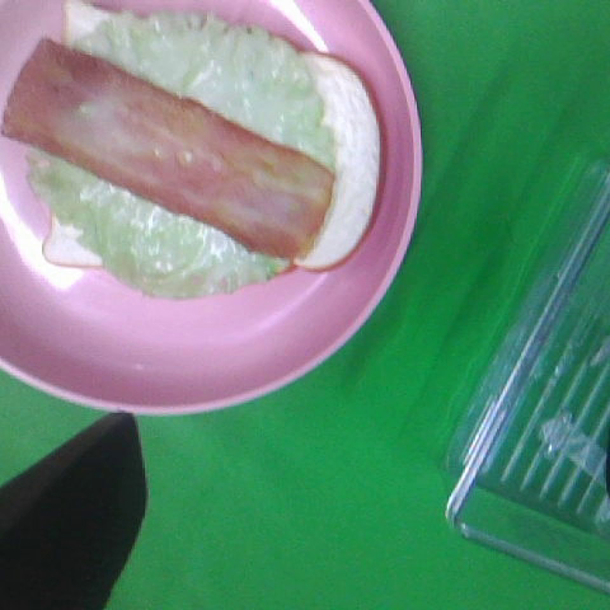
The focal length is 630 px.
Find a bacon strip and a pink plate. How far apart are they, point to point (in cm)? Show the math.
Bacon strip: at (155, 142), depth: about 25.4 cm
Pink plate: at (104, 346), depth: about 27.6 cm
Difference across the image: about 8.8 cm
Depth difference = 27.6 - 25.4 = 2.2 cm
Distance = sqrt(difference across the image^2 + depth difference^2) = sqrt(8.8^2 + 2.2^2) = 9.1 cm
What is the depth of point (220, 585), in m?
0.312
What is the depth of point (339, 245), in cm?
27.1
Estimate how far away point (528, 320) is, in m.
0.312
